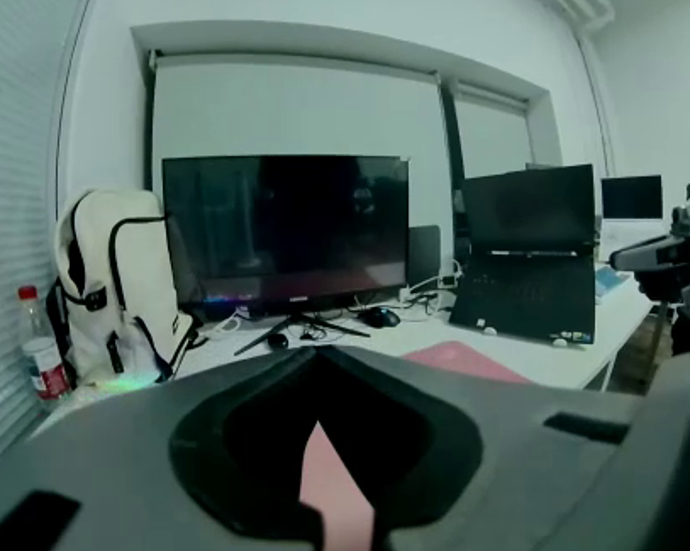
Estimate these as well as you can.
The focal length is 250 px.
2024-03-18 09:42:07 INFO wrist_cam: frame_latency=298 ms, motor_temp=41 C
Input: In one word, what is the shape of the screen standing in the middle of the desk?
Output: Rectangular
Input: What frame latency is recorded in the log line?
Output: The recorded frame latency is 298 ms.
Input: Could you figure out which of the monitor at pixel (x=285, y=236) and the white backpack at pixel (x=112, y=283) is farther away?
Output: monitor
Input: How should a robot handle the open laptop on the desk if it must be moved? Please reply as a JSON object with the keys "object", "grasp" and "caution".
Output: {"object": "open laptop", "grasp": "Close the lid gently, then support the base from both sides.", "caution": "Check for attached cables first, and avoid lifting it by the screen."}
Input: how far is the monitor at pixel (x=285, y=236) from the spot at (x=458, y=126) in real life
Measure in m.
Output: 1.167
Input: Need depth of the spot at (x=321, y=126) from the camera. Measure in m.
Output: 0.880
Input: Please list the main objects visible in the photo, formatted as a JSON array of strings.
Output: ["backpack", "bottle", "monitor", "laptop", "computer mouse", "cables", "desk", "window blinds"]
